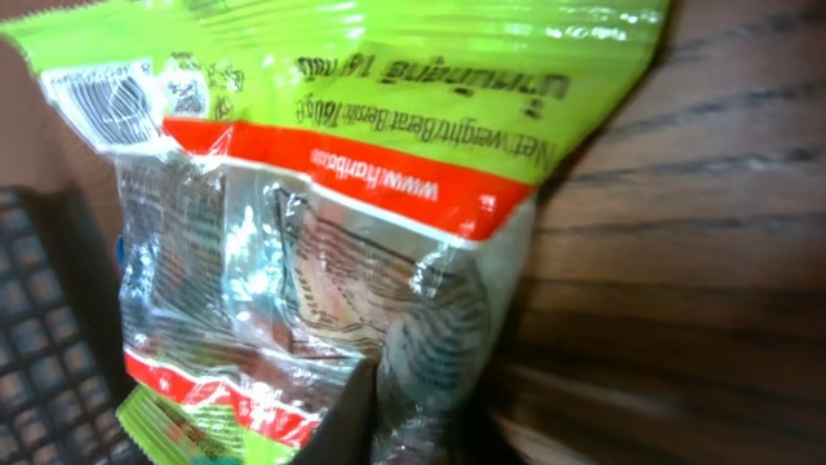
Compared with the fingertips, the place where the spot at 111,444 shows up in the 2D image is lower.
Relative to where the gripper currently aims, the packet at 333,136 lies 1.4cm to the left and 5.5cm up.
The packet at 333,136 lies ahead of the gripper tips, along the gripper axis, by 0.5cm.
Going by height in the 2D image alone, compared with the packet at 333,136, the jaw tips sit lower.
